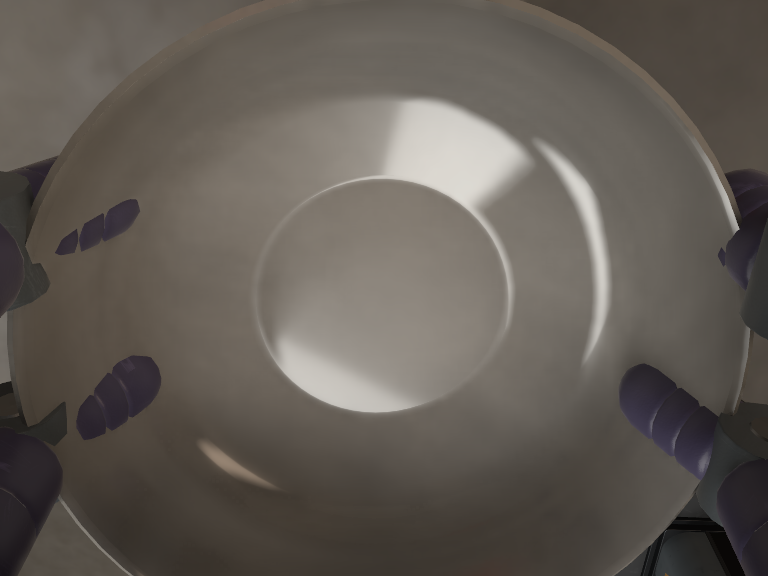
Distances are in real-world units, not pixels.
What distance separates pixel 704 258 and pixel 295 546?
0.114m

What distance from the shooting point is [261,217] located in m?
0.157

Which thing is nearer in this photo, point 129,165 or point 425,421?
point 129,165

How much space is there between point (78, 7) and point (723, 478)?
0.263 m

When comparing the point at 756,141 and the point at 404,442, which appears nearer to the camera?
the point at 404,442

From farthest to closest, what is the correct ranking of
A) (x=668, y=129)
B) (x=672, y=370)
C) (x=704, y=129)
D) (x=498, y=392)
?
(x=704, y=129) > (x=498, y=392) > (x=672, y=370) > (x=668, y=129)

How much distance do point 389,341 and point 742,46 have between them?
193 mm

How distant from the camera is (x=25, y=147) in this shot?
0.945ft

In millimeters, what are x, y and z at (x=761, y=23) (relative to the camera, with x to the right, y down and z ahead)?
(141, -98, 259)

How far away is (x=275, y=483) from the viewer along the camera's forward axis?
0.574 feet

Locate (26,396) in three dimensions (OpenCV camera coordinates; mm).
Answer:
(-66, 20, 128)

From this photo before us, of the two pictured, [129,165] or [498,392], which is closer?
[129,165]

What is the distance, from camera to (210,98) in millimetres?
130

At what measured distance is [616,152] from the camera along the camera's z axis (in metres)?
0.138

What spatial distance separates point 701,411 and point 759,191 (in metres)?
0.046

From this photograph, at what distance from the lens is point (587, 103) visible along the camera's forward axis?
130mm

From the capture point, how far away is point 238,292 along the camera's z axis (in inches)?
6.45

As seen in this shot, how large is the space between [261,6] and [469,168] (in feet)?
0.207

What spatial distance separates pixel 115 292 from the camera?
14.8cm

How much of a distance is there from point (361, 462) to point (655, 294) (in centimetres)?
8.3

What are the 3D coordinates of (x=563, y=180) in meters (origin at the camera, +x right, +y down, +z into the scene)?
(0.039, -0.023, 0.152)

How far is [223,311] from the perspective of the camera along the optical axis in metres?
0.164

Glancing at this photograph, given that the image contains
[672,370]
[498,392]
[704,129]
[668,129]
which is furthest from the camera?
[704,129]
